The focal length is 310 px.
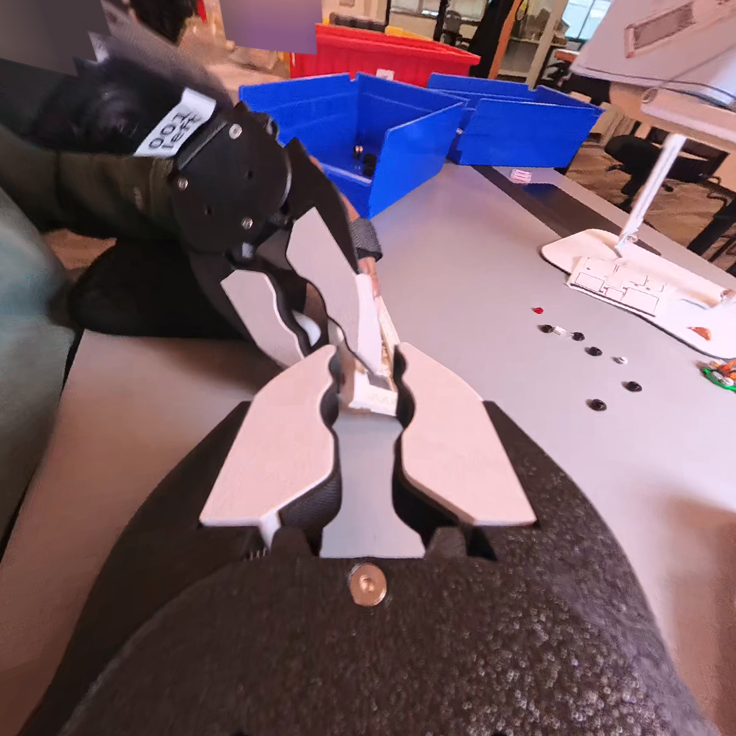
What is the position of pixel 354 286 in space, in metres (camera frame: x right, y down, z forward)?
(-0.007, -0.043, 0.162)

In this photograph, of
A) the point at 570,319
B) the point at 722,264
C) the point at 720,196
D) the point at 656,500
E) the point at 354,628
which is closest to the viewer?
the point at 354,628

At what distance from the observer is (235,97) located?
641 millimetres

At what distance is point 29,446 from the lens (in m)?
0.170

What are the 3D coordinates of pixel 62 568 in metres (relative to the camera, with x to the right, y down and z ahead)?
(-0.146, 0.096, 0.148)

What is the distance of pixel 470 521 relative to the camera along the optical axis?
63 millimetres

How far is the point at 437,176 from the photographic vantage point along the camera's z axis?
549 millimetres

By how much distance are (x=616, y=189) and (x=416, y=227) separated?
3.678 m

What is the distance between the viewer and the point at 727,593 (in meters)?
0.173

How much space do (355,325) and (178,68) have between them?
124mm

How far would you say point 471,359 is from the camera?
0.269m

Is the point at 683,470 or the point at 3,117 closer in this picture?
the point at 3,117

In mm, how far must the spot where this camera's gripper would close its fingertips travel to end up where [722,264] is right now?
3111

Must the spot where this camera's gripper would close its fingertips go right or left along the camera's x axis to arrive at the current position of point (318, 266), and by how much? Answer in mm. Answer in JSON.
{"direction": "left", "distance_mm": 26}

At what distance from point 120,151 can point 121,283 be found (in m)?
0.163

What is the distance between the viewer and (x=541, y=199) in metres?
0.535

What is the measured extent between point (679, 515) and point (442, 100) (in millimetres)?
616

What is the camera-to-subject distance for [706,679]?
0.147 metres

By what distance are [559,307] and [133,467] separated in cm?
39.5

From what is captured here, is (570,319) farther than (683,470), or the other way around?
(570,319)

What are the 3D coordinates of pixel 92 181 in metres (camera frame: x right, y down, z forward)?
(-0.232, -0.157, 0.260)

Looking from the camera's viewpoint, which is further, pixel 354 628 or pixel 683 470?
pixel 683 470

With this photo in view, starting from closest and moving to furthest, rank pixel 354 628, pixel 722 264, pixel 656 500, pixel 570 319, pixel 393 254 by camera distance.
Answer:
pixel 354 628 < pixel 656 500 < pixel 570 319 < pixel 393 254 < pixel 722 264

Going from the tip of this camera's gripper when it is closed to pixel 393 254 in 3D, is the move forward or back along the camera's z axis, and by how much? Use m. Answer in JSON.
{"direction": "forward", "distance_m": 0.221}

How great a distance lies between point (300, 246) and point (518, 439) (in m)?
0.139

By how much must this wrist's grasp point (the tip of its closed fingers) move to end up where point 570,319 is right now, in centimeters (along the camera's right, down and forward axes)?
(21.1, -4.2, 17.7)

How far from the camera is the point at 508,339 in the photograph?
0.956ft
